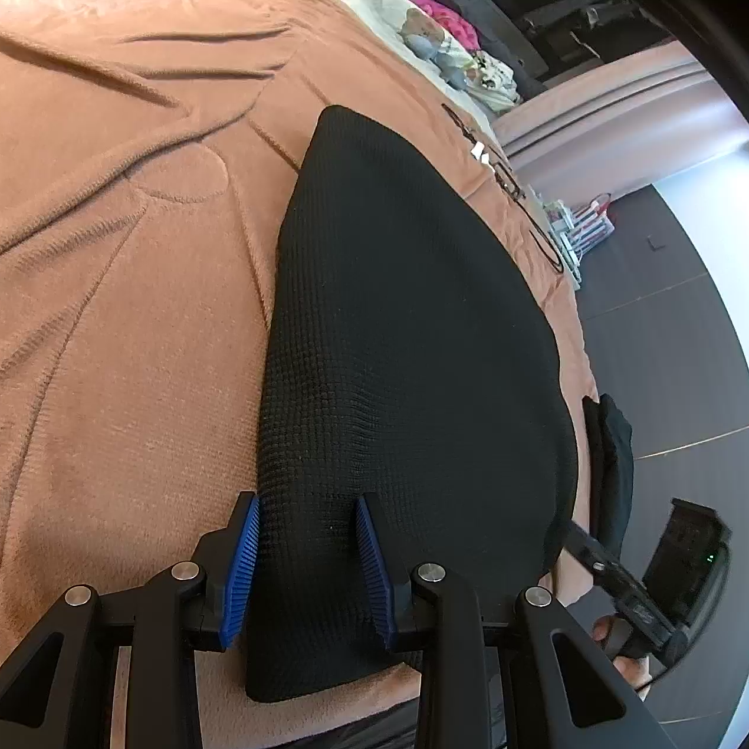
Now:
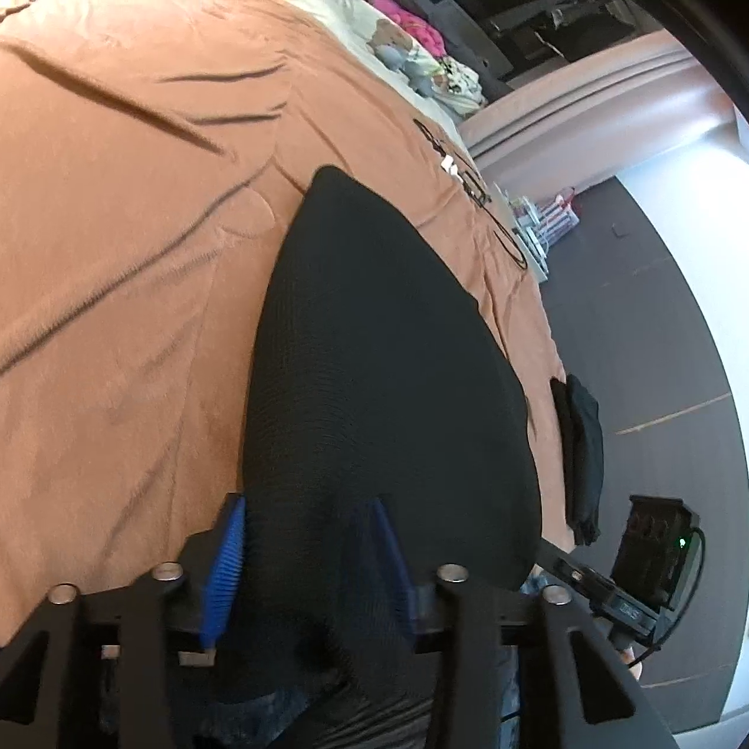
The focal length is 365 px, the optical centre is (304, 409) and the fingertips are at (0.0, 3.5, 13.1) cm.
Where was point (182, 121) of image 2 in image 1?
[128, 74]
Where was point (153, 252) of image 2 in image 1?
[27, 225]
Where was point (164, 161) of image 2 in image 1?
[92, 121]
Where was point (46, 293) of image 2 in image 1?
out of view
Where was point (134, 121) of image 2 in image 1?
[75, 80]
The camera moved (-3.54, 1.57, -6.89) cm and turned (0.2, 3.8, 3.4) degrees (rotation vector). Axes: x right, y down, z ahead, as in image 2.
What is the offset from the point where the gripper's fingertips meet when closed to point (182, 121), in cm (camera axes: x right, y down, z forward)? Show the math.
In image 1: (128, 74)
Lens distortion: too large to triangulate
Depth by eye ~ 18.5 cm
Right of the camera ~ -8.5 cm
Down from the camera ~ -20.1 cm
From the fingertips = (right, down, depth) - fingertips = (-8.5, -20.1, 18.5) - (0.0, 3.5, 13.1) = (-8.5, -23.6, 5.4) cm
Between the fingers? no
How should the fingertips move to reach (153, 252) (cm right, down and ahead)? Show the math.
In image 1: (27, 225)
Lens distortion: too large to triangulate
Depth by eye ~ 15.4 cm
Right of the camera ~ -7.3 cm
Down from the camera ~ -7.6 cm
From the fingertips = (right, down, depth) - fingertips = (-7.3, -7.6, 15.4) - (0.0, 3.5, 13.1) = (-7.3, -11.1, 2.3) cm
Between the fingers? no
